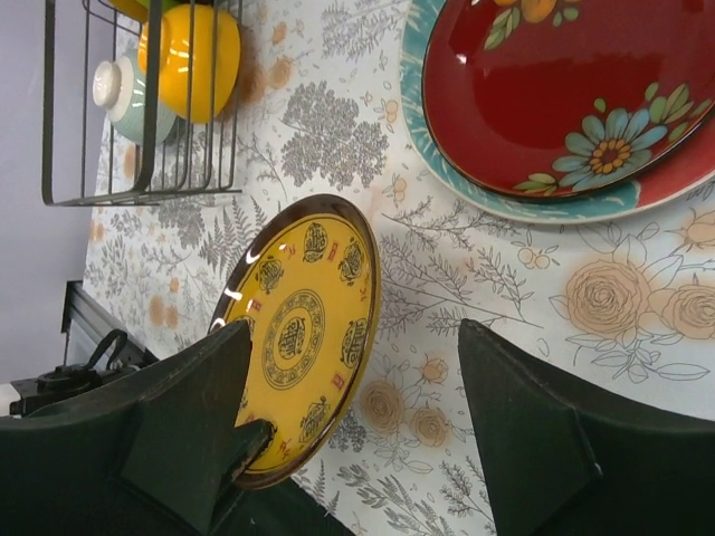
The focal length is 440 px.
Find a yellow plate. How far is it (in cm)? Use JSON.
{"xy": [304, 285], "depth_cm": 24.5}
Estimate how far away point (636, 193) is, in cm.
20.3
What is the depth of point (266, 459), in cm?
20.4
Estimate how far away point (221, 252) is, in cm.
46.1
